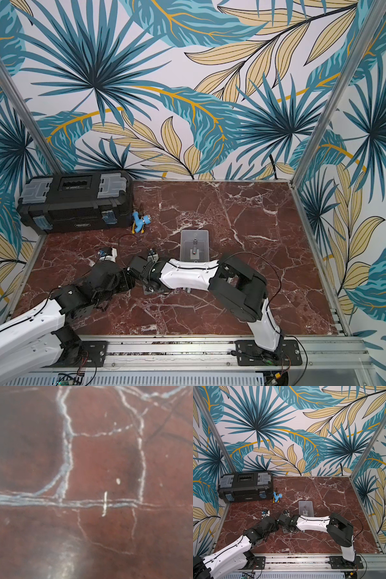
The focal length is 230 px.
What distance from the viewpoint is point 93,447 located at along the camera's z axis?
0.094m

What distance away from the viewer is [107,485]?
94 mm

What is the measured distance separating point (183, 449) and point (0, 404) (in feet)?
0.243

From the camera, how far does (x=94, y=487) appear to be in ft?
0.310

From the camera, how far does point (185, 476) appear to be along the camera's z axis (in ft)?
0.291

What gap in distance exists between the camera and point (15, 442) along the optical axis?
98 mm

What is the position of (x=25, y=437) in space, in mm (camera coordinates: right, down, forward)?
(-28, -17, 98)

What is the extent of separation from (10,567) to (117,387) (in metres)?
0.082

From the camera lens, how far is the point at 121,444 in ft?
0.302

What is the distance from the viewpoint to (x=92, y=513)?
0.095 m

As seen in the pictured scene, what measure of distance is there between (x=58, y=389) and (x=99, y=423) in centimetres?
2.0

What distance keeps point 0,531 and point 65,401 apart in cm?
5.6

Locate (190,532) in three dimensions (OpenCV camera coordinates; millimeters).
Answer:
(38, 19, 89)

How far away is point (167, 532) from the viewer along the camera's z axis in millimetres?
91

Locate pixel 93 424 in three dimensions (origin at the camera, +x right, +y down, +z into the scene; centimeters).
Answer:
(-0.1, -2.1, 9.3)

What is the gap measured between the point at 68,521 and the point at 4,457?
0.035 metres

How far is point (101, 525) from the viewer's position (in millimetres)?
94
